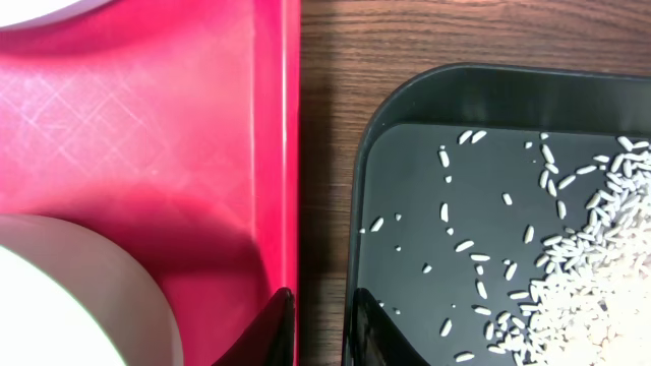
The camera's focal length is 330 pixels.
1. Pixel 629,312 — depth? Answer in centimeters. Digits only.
14.1
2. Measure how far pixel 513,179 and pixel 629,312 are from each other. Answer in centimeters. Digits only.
7.9
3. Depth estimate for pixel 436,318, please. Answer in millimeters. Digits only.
139
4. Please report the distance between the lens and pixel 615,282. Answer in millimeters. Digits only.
139
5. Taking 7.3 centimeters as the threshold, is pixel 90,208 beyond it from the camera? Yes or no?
yes
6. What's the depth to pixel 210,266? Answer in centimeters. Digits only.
13.3
